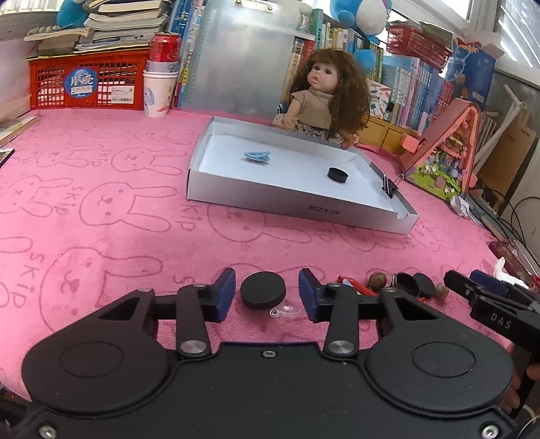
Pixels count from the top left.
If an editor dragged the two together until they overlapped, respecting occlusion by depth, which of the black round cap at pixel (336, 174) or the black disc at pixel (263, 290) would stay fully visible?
The black disc.
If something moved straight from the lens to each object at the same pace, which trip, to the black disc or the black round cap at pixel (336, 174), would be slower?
The black round cap.
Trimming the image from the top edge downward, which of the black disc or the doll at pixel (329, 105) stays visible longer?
The black disc.
